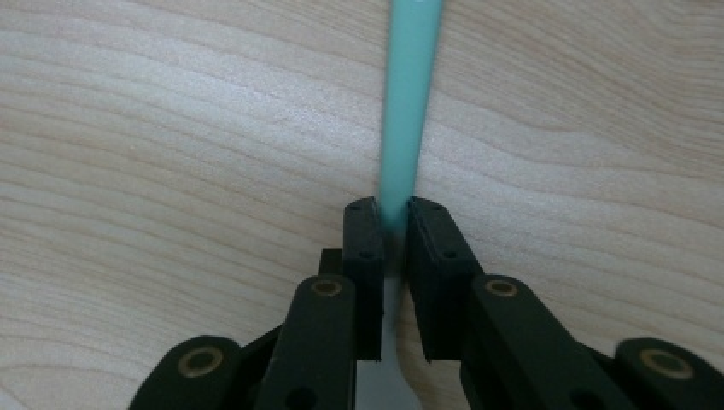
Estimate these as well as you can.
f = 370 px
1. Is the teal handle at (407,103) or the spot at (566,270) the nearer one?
The teal handle at (407,103).
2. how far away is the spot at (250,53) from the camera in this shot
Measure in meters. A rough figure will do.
0.11 meters.
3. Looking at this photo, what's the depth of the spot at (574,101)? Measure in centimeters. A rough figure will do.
11 centimeters.
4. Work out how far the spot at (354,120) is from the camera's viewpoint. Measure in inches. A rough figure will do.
4 inches.
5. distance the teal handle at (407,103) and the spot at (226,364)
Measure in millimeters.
64 millimeters.
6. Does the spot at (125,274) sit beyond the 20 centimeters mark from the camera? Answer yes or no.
No.
